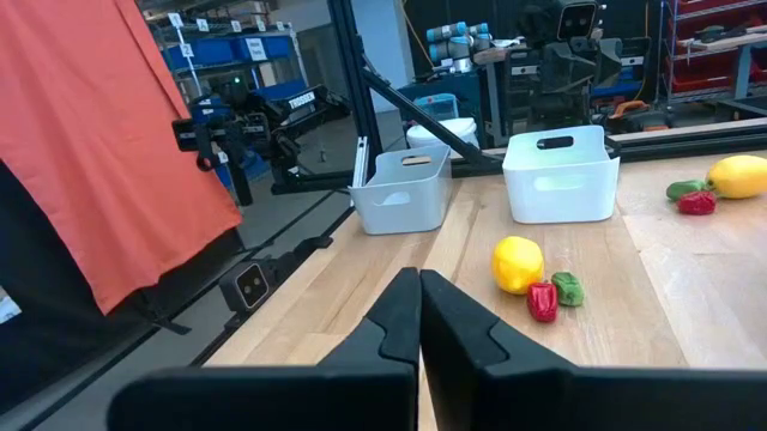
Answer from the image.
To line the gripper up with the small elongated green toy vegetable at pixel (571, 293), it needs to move 0.157m to the right.
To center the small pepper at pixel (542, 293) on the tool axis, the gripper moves 0.130m to the right and 0.131m down.
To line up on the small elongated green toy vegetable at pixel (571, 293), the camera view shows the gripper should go down.
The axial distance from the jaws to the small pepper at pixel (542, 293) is 0.206m.
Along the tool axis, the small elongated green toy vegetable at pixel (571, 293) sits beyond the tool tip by 0.208m.
